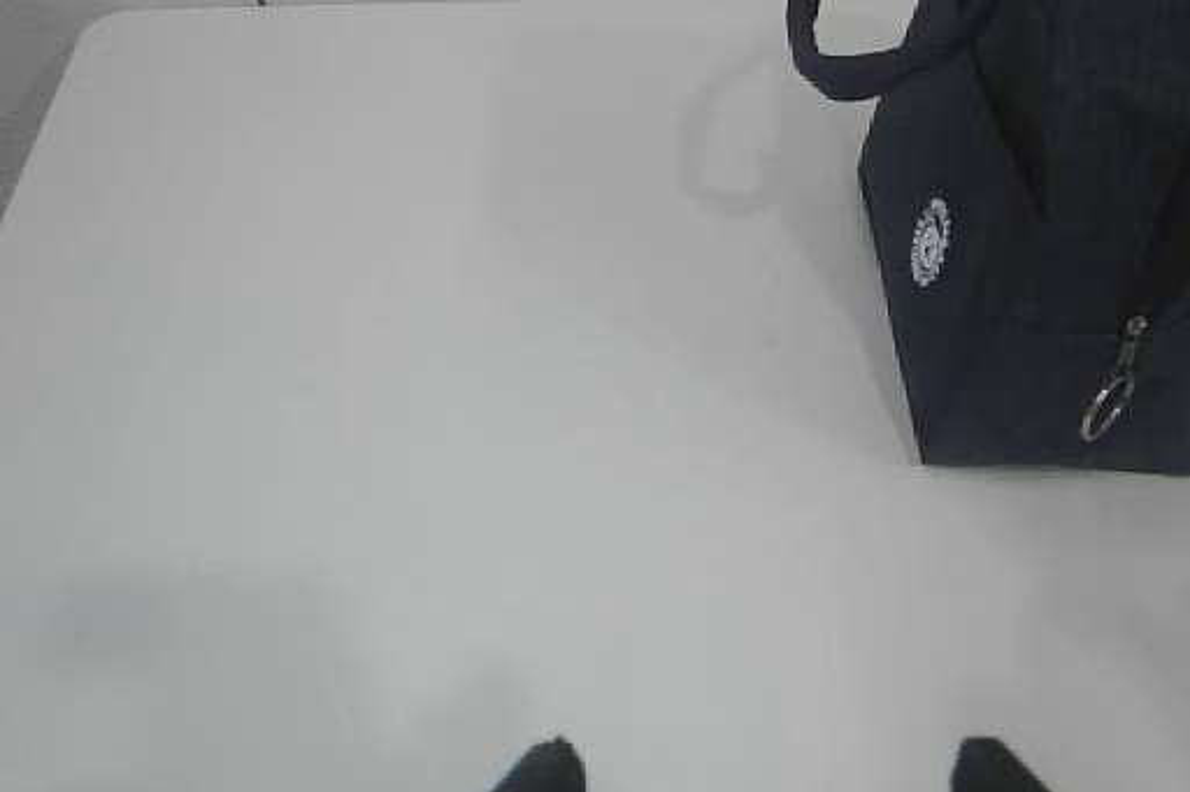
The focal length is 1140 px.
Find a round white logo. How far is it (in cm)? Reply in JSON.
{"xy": [933, 231], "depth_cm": 45.4}
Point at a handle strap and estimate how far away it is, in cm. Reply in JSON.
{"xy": [844, 75], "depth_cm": 41.7}
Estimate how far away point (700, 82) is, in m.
0.647
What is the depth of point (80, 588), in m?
0.422
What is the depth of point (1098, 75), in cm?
35.4
